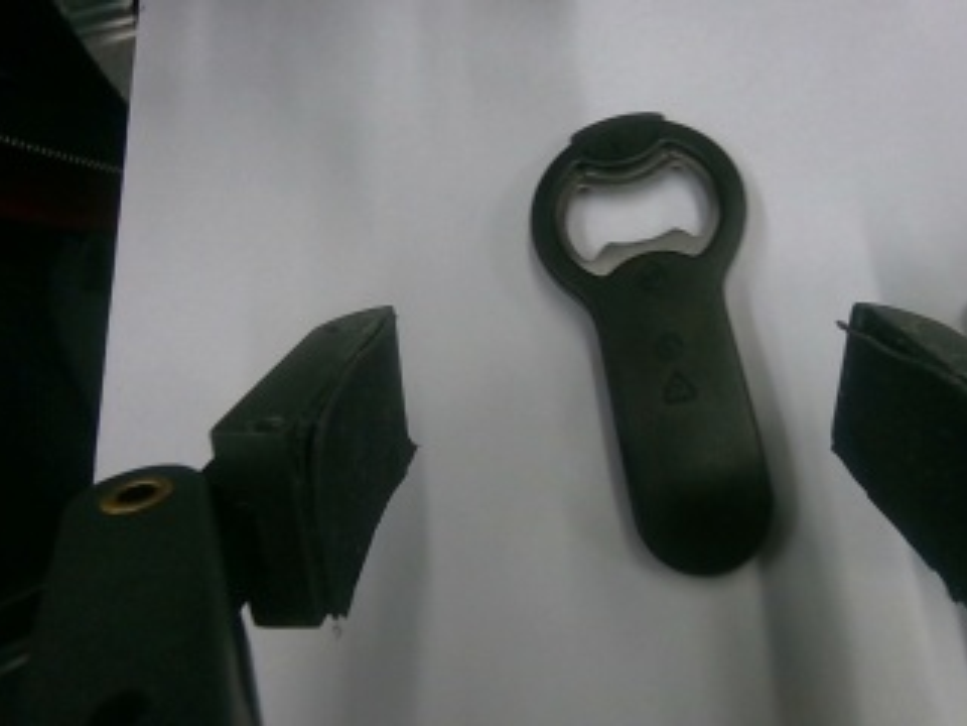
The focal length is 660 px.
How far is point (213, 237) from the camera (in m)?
0.165
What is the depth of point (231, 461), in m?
0.068
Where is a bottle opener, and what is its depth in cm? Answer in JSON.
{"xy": [663, 376], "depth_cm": 12.9}
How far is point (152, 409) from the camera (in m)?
0.154
